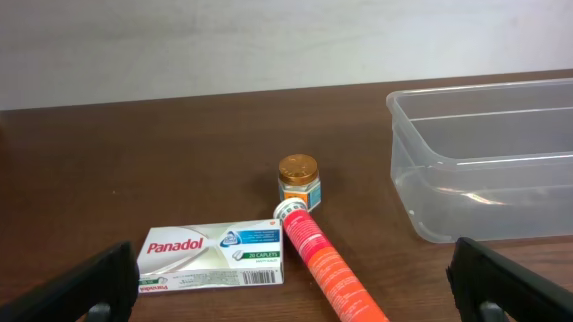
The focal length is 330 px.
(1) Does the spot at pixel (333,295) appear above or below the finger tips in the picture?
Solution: below
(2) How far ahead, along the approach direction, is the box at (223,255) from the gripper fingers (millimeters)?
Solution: roughly 127 millimeters
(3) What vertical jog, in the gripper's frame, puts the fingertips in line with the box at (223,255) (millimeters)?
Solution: down 127 millimeters
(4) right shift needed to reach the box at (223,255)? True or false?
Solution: false
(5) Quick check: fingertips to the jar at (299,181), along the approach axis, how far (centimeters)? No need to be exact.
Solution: roughly 20 centimeters
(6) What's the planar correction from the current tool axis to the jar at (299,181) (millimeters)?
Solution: right 4 millimeters / down 101 millimeters
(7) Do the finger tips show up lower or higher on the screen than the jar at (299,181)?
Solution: lower
